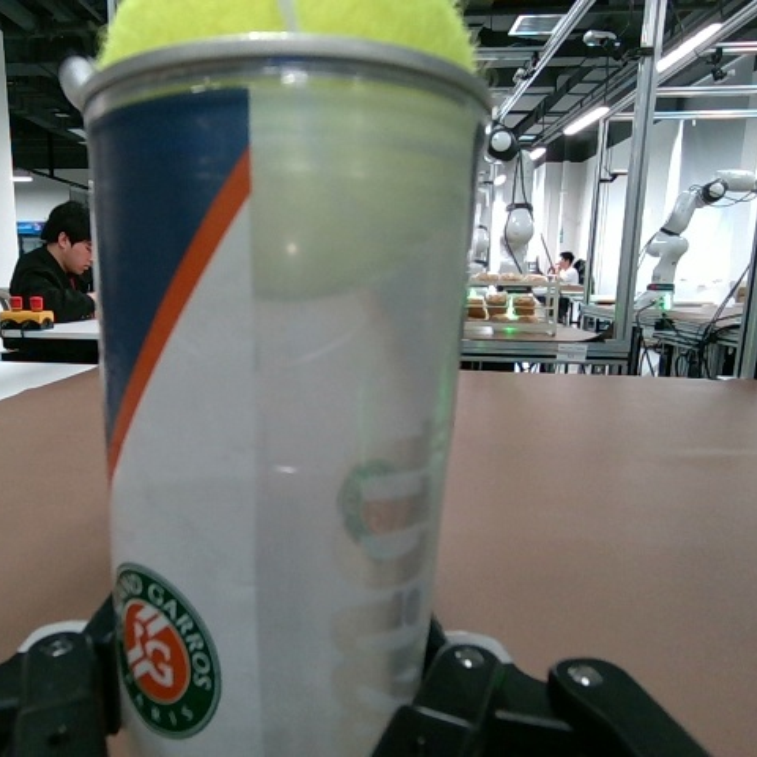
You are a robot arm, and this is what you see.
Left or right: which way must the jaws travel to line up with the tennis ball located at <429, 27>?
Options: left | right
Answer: right
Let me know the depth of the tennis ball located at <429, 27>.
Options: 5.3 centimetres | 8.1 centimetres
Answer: 8.1 centimetres
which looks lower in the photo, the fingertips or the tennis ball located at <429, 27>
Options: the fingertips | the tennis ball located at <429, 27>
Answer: the fingertips
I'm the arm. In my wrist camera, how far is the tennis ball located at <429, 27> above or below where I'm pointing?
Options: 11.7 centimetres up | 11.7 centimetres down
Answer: 11.7 centimetres up
